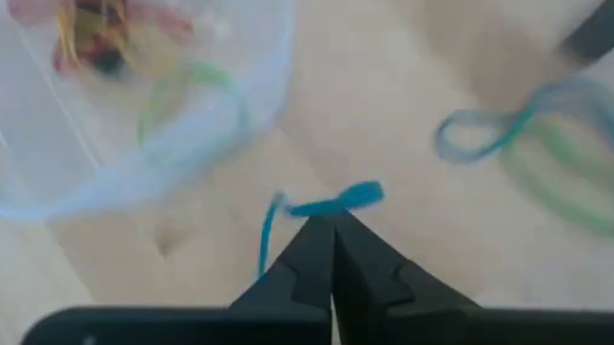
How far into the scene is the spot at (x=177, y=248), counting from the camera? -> Approximately 21.4cm.
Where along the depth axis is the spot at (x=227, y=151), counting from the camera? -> Close to 22.0cm.
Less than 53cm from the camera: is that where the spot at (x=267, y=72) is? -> Yes
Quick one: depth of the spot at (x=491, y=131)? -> Maybe 21.4cm.
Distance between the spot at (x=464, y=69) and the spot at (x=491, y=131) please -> Roughly 3.7cm.
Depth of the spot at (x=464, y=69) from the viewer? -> 22.0cm from the camera.
